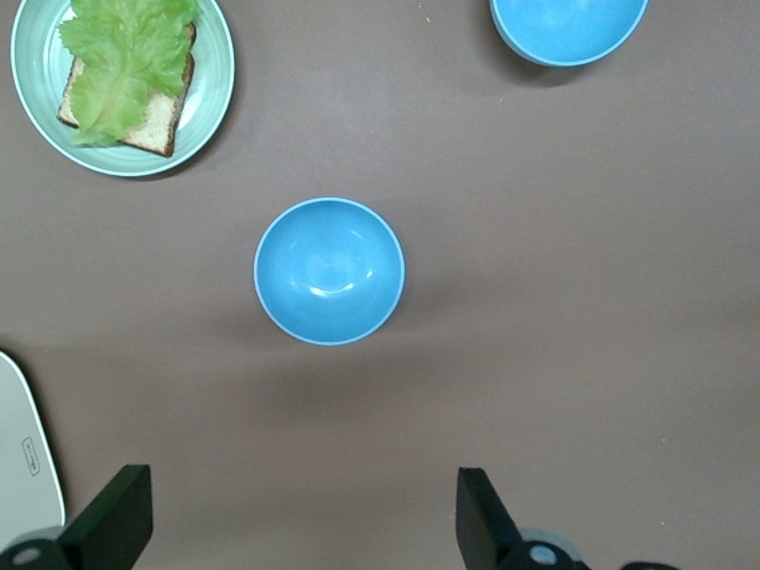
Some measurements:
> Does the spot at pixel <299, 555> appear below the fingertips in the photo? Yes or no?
Yes.
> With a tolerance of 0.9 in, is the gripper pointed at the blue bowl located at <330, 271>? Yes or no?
No.
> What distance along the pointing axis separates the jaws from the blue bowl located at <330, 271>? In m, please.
0.340
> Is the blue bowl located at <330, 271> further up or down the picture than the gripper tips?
Up.
